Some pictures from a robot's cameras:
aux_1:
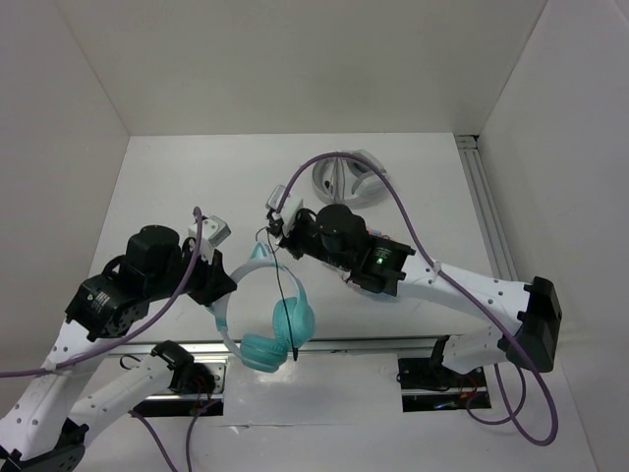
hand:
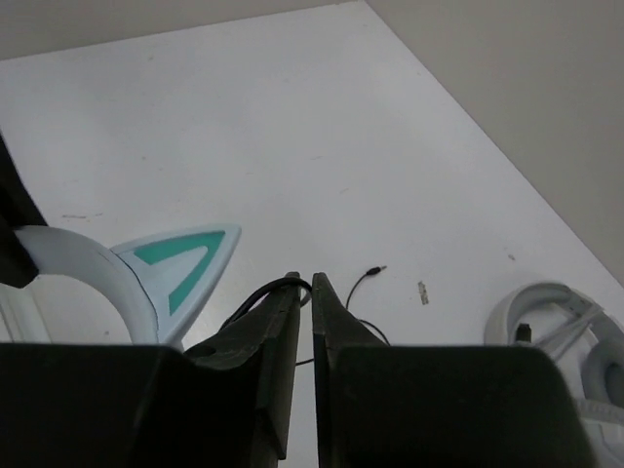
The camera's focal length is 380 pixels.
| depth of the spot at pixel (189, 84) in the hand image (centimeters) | 55.3 |
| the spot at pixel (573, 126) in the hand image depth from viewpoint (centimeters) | 54.6 |
